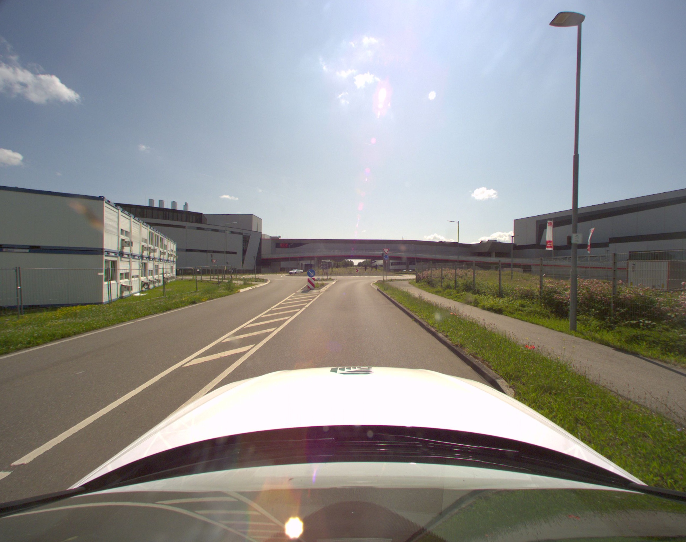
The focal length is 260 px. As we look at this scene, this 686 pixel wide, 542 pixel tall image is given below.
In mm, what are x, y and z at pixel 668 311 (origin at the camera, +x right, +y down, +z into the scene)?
(6784, 872, 5434)

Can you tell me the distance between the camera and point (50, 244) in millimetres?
12510

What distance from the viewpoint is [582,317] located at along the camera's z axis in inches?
276

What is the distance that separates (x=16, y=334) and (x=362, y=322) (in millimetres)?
7460

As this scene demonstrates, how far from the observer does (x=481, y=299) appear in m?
11.9

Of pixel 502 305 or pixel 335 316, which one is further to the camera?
pixel 502 305

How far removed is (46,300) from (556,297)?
2190 cm

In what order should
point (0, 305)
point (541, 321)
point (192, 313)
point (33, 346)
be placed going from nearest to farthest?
1. point (33, 346)
2. point (541, 321)
3. point (192, 313)
4. point (0, 305)

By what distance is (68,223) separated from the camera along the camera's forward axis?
12.8m

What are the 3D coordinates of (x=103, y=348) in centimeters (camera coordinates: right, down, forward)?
(-489, 155, 515)

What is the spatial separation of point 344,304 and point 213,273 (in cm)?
5444

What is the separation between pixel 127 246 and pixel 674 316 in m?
23.4

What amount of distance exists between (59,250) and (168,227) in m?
62.2

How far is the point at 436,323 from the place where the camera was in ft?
20.2

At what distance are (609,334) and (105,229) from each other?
68.3ft

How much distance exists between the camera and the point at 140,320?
7.98 m

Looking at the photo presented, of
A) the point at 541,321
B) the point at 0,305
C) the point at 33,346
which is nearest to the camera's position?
the point at 33,346

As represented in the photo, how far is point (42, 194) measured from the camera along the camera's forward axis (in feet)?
40.6

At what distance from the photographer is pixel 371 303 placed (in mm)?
11192

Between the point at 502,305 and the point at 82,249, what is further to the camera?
the point at 82,249

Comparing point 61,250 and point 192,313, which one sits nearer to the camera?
point 192,313

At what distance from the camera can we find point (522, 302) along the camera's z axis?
9.19m

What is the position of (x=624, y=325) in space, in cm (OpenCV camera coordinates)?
(676, 135, 627)
